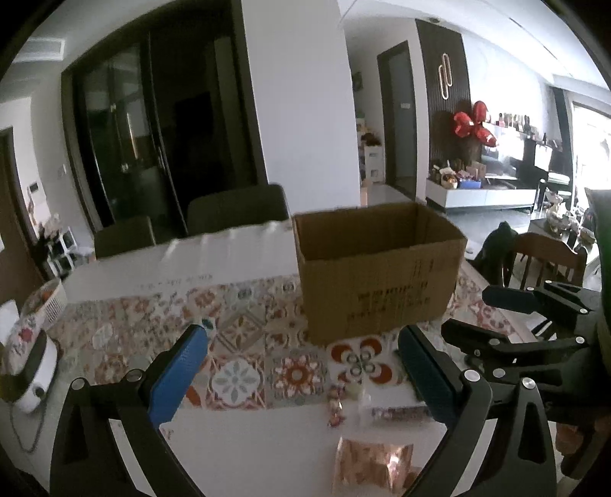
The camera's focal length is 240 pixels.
Q1. camera distance: the spot at (400, 438) less than the spot at (240, 109)? Yes or no?
A1. Yes.

Q2. Which is the more distant of the spot at (319, 143) and the spot at (464, 222)?
A2. The spot at (464, 222).

Q3. Compute the depth of the spot at (283, 388) in camera coordinates.
A3. ~0.283 metres.

Q4. Now find how far the spot at (400, 438) is from the spot at (289, 349).
A4. ~0.208 metres.

Q5. Quick one: depth of the spot at (289, 349)?
A5. ~0.339 metres.

